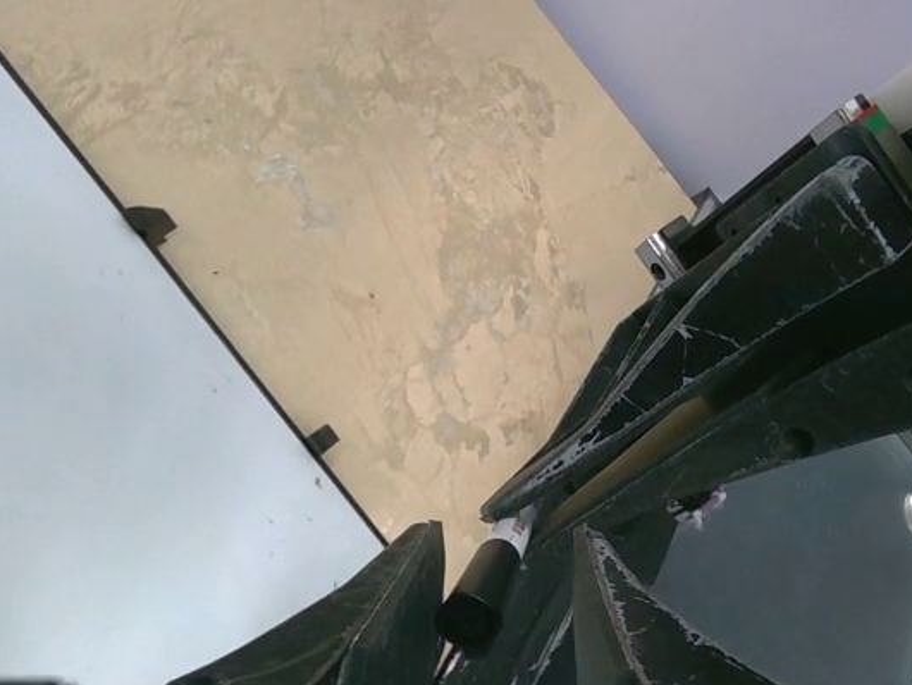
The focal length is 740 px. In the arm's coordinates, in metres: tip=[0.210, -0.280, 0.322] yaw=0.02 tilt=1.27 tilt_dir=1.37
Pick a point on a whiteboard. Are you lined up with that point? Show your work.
Whiteboard: at (80, 515)
Going straight down, the gripper lands at: (223, 617)
Gap right in the image ≈ -0.059 m
Gap up in the image ≈ 0.032 m
Image right, in the arm's axes = (cos(yaw), sin(yaw)) = (cos(0.02), sin(0.02)) = (1.000, 0.020)
Image up, in the arm's axes = (-sin(yaw), cos(yaw)) = (-0.020, 1.000)
Move = gap right × image right + gap up × image up = -0.059 × (1.000, 0.020) + 0.032 × (-0.020, 1.000) = (-0.060, 0.031) m
Goal = tip + move = (0.210, -0.280) + (-0.060, 0.031) = (0.150, -0.249) m
Length of the move = √((-0.060)² + 0.031²) = 0.068 m
Lined up (within 0.02 m)? 0.068 ≥ 0.02, so no
